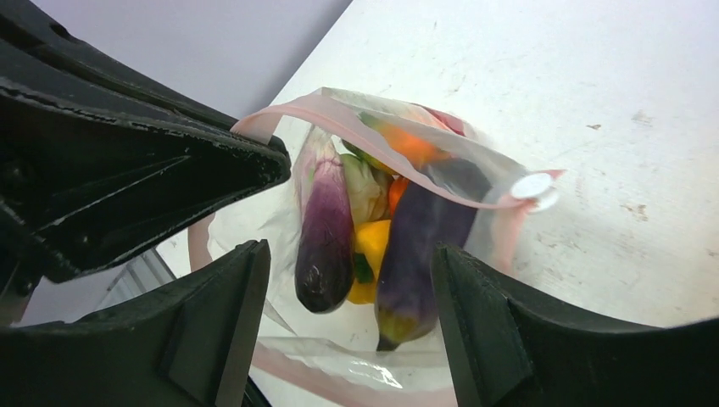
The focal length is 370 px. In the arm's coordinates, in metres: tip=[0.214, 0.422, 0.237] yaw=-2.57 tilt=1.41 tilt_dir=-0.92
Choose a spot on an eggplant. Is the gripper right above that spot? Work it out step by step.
Eggplant: at (432, 220)
Spot straight below the gripper: (420, 303)
Gap right in the image ≈ 0.016 m
Gap up in the image ≈ 0.049 m
Image right, in the arm's axes = (cos(yaw), sin(yaw)) = (cos(-2.57), sin(-2.57)) = (-0.841, -0.541)
Image up, in the arm's axes = (-sin(yaw), cos(yaw)) = (0.541, -0.841)
Move = gap right × image right + gap up × image up = 0.016 × (-0.841, -0.541) + 0.049 × (0.541, -0.841) = (0.013, -0.050) m
New position = tip + move = (0.214, 0.422) + (0.013, -0.050) = (0.227, 0.372) m
Length of the move = √(0.013² + (-0.050)²) = 0.052 m
Lined up (within 0.02 m)? 0.052 ≥ 0.02, so no
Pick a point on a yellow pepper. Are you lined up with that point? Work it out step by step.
Yellow pepper: at (373, 231)
Spot straight below the gripper: (420, 303)
Gap right in the image ≈ -0.039 m
Gap up in the image ≈ 0.067 m
Image right, in the arm's axes = (cos(yaw), sin(yaw)) = (cos(-2.57), sin(-2.57)) = (-0.841, -0.541)
Image up, in the arm's axes = (-sin(yaw), cos(yaw)) = (0.541, -0.841)
Move = gap right × image right + gap up × image up = -0.039 × (-0.841, -0.541) + 0.067 × (0.541, -0.841) = (0.069, -0.035) m
New position = tip + move = (0.214, 0.422) + (0.069, -0.035) = (0.283, 0.387) m
Length of the move = √(0.069² + (-0.035)²) = 0.077 m
Lined up (within 0.02 m)? 0.077 ≥ 0.02, so no
